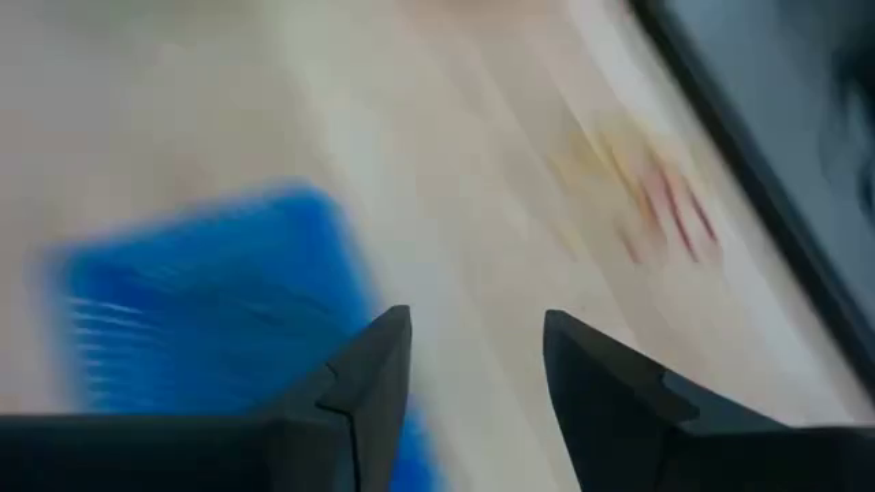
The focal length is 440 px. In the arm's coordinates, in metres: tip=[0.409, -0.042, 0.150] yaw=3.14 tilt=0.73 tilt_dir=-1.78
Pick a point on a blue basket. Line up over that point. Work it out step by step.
Blue basket: pixel (216, 301)
Where the gripper would land: (407, 372)
Error right in the picture ≈ -0.105 m
Error up in the picture ≈ 0.035 m
Picture right, in the arm's axes = (cos(yaw), sin(yaw)) = (cos(3.14), sin(3.14)) = (-1.000, 0.002)
Picture up, in the arm's axes = (-sin(yaw), cos(yaw)) = (-0.002, -1.000)
Move = error right × picture right + error up × picture up = -0.105 × (-1.000, 0.002) + 0.035 × (-0.002, -1.000) = (0.105, -0.035) m
Target = tip + move = (0.409, -0.042) + (0.105, -0.035) = (0.514, -0.077) m
Length of the move = √(0.105² + (-0.035)²) = 0.111 m
Lined up already (within 0.02 m)? 0.111 ≥ 0.02, so no
